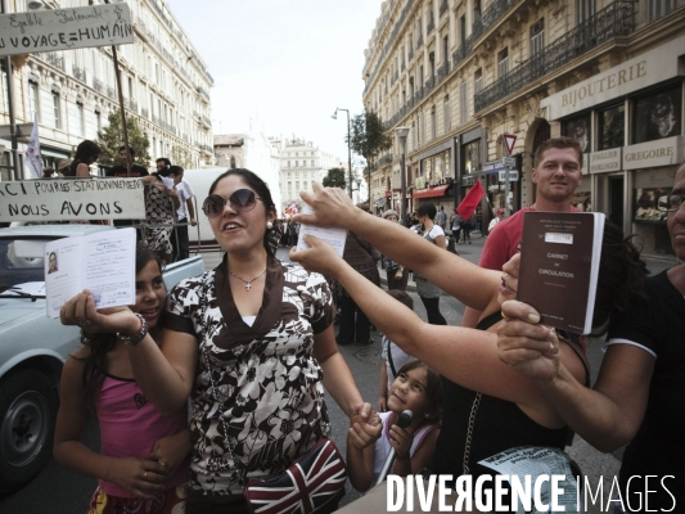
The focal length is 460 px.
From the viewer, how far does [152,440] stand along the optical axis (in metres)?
1.78

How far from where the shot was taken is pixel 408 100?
3988 centimetres

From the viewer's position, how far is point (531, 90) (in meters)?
18.7

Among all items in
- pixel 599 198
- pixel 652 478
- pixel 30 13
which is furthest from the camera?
pixel 599 198

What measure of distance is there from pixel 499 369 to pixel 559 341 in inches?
8.0

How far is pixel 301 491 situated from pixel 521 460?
79 centimetres

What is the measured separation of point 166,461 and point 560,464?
1.32 m

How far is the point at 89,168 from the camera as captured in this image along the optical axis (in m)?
6.26

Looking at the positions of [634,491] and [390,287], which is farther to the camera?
[390,287]

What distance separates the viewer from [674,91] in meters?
12.6

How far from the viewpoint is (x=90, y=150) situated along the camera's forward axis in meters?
5.75

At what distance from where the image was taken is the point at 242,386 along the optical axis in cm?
161

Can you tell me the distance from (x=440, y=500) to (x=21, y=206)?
450 cm

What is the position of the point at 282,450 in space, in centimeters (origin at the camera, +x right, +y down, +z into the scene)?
(-21, 68, 161)

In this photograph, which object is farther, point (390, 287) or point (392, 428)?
point (390, 287)

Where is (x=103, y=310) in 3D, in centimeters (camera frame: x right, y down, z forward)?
(-72, 16, 137)

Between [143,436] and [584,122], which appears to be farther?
[584,122]

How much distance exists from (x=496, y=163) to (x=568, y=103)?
17.5ft

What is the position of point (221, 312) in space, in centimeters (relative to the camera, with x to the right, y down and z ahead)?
(-44, 20, 164)

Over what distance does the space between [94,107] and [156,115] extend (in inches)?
499

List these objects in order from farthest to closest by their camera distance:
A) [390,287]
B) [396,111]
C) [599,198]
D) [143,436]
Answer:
[396,111]
[599,198]
[390,287]
[143,436]

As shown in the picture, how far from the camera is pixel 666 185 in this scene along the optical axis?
1270 centimetres

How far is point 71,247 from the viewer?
1.38m
